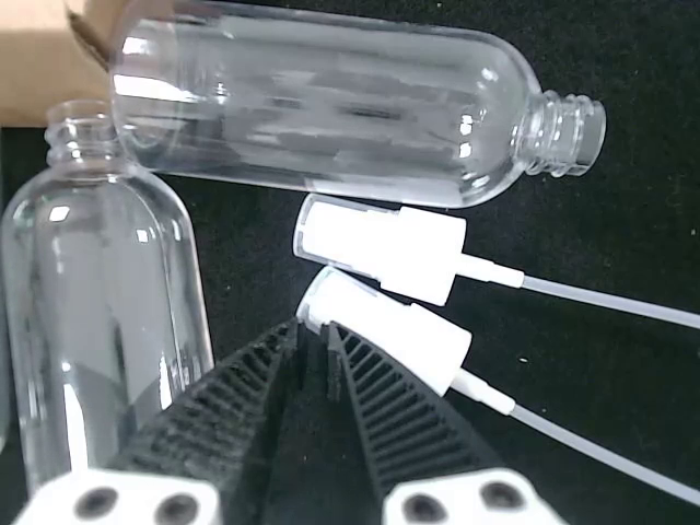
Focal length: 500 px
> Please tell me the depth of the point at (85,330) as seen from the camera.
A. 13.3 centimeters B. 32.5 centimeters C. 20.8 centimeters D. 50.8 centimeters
A. 13.3 centimeters
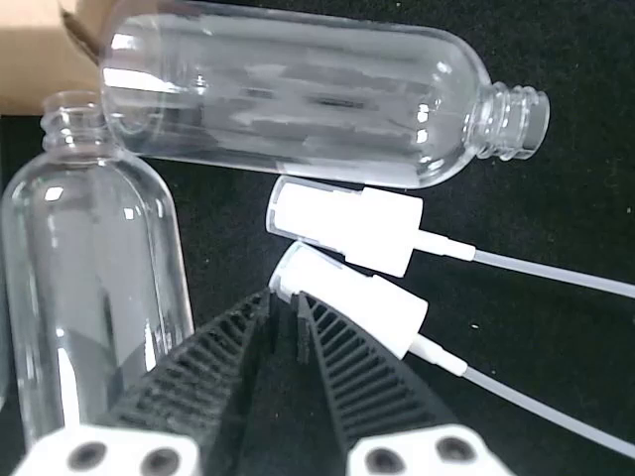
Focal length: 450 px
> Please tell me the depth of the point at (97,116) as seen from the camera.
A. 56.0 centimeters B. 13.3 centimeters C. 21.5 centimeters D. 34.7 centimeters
B. 13.3 centimeters
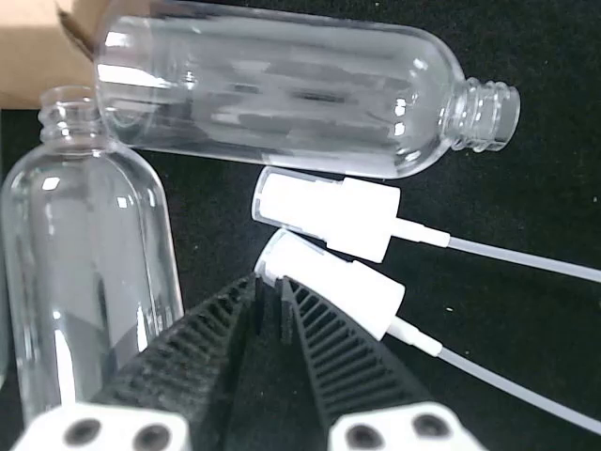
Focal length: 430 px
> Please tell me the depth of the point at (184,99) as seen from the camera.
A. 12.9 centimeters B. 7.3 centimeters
A. 12.9 centimeters
